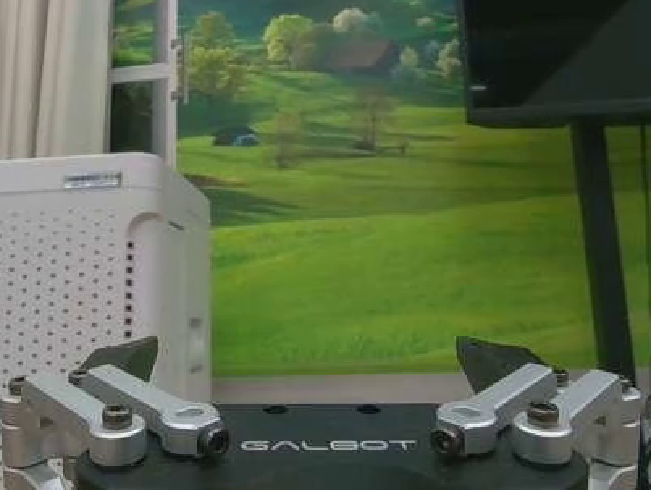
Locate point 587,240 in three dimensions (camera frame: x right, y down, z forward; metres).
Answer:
(0.414, -0.009, 1.047)

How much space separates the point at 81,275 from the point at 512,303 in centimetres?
77.2

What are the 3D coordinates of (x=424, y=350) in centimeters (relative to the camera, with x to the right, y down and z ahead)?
(17.4, 18.7, 117.4)

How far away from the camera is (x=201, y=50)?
1282mm

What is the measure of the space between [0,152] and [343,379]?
752 mm

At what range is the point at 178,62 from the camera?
4.209 ft

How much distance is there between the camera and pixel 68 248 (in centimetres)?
70.2

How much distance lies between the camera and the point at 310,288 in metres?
1.20

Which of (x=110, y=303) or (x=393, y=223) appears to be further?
(x=393, y=223)

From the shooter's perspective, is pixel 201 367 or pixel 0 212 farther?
pixel 201 367

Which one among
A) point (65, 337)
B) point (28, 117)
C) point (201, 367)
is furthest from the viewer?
point (28, 117)

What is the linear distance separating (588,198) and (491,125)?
21.6 cm

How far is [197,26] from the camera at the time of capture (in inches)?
50.75

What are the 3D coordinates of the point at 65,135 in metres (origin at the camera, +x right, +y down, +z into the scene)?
(-0.477, -0.201, 1.121)

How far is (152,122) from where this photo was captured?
126.9cm

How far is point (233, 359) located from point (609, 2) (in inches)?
34.01

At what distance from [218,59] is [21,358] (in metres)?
0.79

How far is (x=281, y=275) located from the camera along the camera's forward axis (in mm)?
1210

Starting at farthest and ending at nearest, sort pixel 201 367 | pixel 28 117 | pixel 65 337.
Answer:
pixel 28 117 > pixel 201 367 > pixel 65 337

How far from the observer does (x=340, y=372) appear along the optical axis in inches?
46.53

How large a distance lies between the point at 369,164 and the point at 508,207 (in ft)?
0.87

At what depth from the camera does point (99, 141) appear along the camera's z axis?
118.6 centimetres
